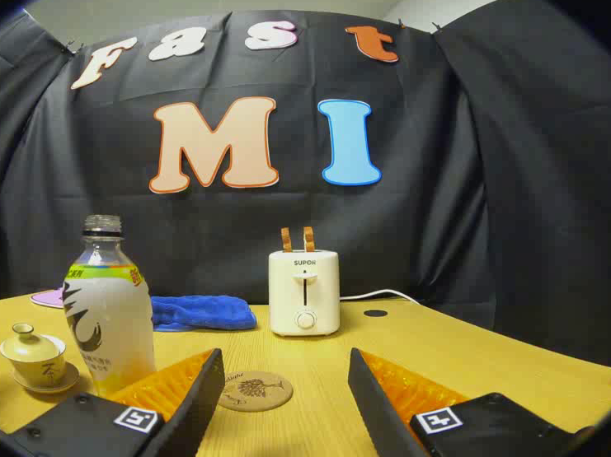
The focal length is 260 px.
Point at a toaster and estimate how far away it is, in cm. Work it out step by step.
Pixel: (304, 293)
Endpoints: (269, 292), (339, 292)
Apparent span = 339 - 269 = 70 px
True span ≈ 12.7 cm
Depth = focal length · true span / apparent span = 260 · 12.7 / 70 = 47.2 cm
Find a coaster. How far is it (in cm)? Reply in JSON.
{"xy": [255, 390], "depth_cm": 26.5}
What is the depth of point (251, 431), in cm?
18.6
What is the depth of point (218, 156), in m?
0.692
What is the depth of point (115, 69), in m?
0.645
